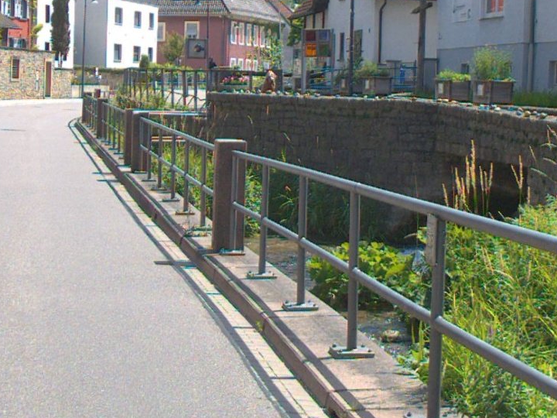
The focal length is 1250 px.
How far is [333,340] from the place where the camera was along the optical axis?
27.0ft

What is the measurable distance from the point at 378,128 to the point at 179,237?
624cm

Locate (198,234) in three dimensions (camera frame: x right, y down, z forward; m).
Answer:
(-0.93, 0.29, 14.41)

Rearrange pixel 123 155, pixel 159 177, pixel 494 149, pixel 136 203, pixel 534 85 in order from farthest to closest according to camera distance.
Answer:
pixel 534 85 > pixel 123 155 > pixel 159 177 > pixel 136 203 > pixel 494 149

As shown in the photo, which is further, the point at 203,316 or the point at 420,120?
the point at 420,120

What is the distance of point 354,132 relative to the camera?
2064 cm

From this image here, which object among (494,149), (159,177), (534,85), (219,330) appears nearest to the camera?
(219,330)

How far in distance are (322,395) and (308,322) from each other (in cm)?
177

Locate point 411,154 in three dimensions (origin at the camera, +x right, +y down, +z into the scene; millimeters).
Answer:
(2083, -821, 19641)

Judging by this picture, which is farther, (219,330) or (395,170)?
(395,170)

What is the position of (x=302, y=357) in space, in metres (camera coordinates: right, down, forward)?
(0.14, 0.87, 7.85)

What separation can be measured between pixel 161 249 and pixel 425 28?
101 feet

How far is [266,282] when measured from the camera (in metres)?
10.7

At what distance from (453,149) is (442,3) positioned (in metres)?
25.2

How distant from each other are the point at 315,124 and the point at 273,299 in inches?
468

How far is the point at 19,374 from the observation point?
724 centimetres

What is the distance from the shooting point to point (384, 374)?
716cm

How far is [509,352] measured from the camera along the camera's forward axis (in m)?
5.90

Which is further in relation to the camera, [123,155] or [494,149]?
[123,155]

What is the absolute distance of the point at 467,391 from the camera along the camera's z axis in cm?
665

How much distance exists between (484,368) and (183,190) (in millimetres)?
13516

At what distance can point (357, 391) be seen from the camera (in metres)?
6.81

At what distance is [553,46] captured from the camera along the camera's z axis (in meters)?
34.5
